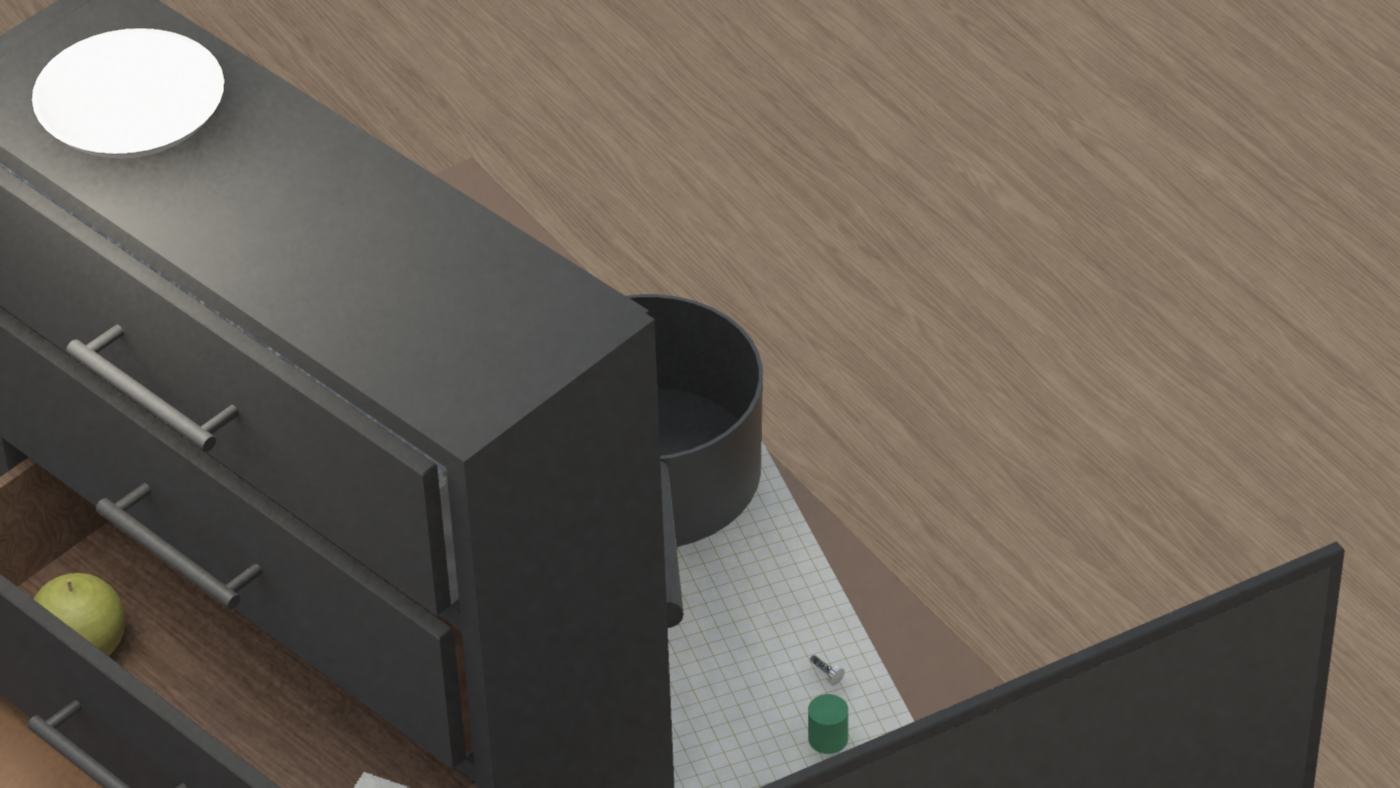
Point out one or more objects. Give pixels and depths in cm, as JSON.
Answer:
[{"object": "bolt", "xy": [830, 671], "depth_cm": 279.1}]

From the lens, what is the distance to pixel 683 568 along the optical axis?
2.88m

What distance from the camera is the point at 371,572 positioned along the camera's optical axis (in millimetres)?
2497

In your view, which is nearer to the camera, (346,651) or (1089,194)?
(346,651)

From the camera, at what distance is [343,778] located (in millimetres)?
2725

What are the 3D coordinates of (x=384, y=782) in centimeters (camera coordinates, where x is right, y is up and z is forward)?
(-21.0, -25.8, 268.5)

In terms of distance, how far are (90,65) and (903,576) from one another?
1482 millimetres

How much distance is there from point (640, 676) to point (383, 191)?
0.36 m

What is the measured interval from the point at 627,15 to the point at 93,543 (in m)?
1.73

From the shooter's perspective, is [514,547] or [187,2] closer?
[514,547]

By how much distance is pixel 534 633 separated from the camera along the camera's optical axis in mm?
2489

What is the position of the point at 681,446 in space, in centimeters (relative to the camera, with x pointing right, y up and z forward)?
(-1.4, -3.9, 296.2)

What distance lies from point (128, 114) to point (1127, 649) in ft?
2.48

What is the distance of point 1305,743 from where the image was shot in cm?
236.5

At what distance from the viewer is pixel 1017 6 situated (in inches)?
176.74

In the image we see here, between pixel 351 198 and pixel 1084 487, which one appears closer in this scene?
pixel 351 198

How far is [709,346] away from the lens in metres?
2.96

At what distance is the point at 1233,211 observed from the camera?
4241 millimetres
